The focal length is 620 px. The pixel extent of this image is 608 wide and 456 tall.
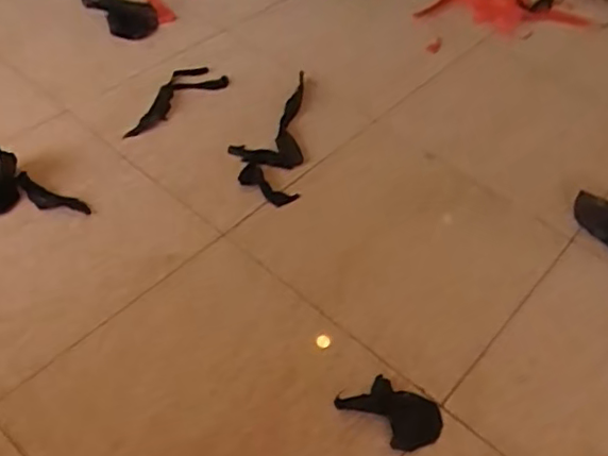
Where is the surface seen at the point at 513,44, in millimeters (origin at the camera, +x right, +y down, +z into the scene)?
(294, -258, 896)

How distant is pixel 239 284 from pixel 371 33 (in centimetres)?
43.2

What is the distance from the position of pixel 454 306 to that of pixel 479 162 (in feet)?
0.663

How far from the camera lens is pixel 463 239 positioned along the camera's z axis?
26.75 inches

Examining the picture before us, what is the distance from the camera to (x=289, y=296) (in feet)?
2.019

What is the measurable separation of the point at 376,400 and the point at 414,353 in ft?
0.224

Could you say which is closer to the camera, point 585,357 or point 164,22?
point 585,357

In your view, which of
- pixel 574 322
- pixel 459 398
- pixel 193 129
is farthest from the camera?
pixel 193 129

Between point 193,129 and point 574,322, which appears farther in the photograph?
point 193,129

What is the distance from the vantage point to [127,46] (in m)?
0.842

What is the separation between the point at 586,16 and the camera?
93.9cm

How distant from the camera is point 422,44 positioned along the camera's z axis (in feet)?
2.850

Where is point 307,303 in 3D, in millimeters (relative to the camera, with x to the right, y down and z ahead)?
(3, 74, 614)

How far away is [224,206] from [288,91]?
197 millimetres

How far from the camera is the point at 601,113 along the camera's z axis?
817 mm

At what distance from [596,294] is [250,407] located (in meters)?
0.371

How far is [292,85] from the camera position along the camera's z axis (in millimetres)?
791

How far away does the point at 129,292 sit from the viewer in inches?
23.43

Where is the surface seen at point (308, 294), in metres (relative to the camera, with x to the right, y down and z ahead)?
(0.004, 0.067, 0.618)

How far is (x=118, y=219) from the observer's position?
2.131 ft

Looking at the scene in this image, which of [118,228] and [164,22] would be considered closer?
[118,228]

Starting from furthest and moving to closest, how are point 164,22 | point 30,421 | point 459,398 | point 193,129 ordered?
point 164,22
point 193,129
point 459,398
point 30,421

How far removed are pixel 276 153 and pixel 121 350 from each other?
296 mm
